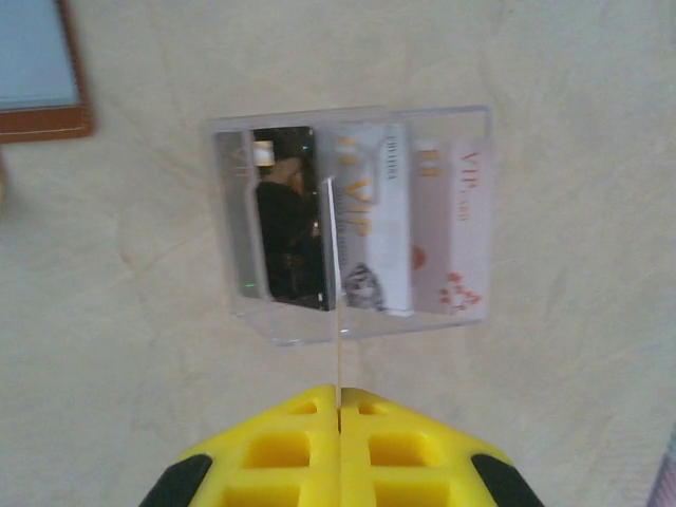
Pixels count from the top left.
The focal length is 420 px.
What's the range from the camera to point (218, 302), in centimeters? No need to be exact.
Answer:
Point (218, 302) is at a depth of 23cm.
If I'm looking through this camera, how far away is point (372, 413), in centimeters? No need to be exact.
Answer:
In this image, the depth of point (372, 413) is roughly 8cm.
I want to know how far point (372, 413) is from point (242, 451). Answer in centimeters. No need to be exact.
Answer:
The distance of point (372, 413) from point (242, 451) is about 3cm.
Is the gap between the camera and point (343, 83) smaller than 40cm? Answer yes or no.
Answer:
Yes.
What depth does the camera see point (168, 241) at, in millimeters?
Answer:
The estimated depth of point (168, 241) from the camera is 212mm.
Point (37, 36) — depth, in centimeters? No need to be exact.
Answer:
Relative to the camera, point (37, 36) sits at a depth of 17cm.
